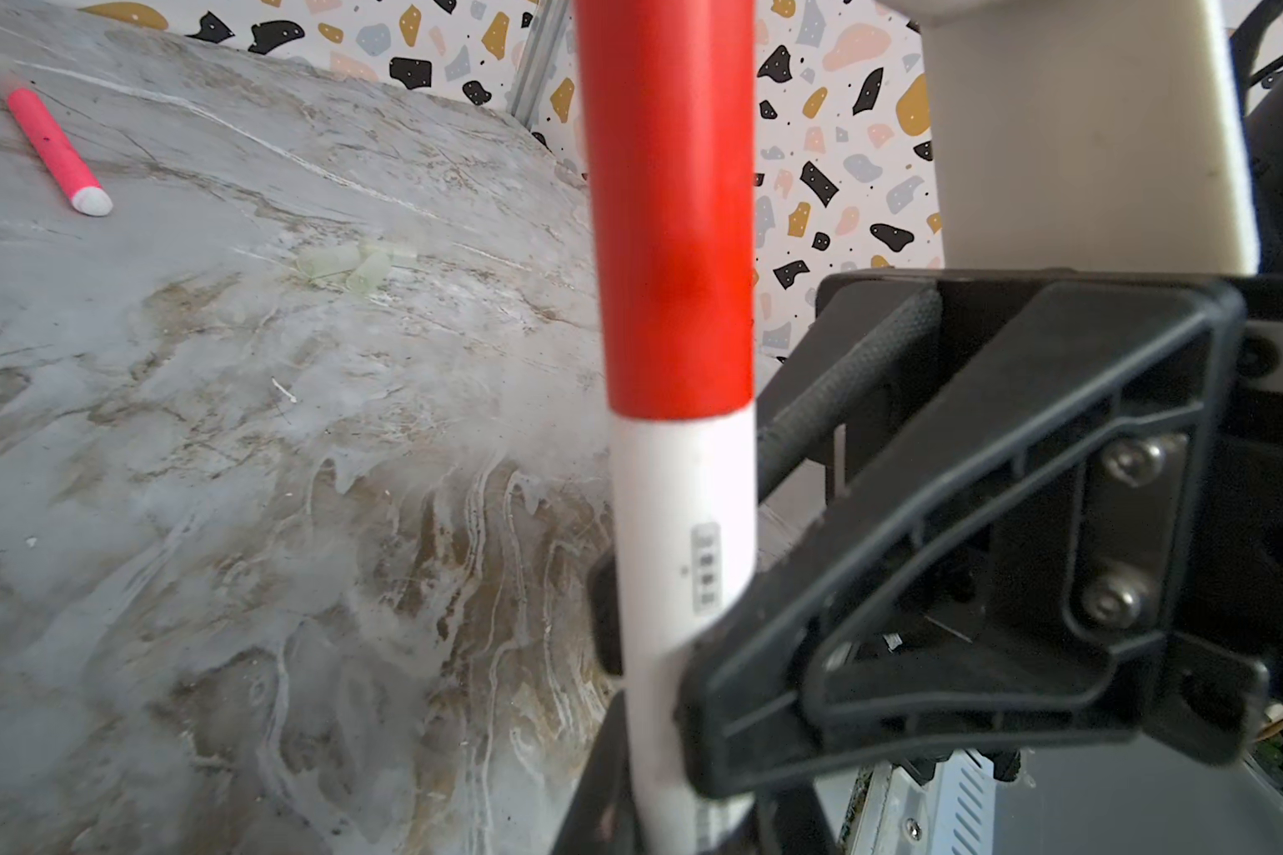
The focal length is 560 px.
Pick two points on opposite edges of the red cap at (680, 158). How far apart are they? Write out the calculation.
True size ≈ 1.5 cm
Endpoints: (588, 159), (752, 158)
Size in the image = √((752 − 588)² + (159 − 158)²) = 164 px
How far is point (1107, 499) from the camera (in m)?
0.084
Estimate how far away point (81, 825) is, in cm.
16.1
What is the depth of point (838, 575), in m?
0.065
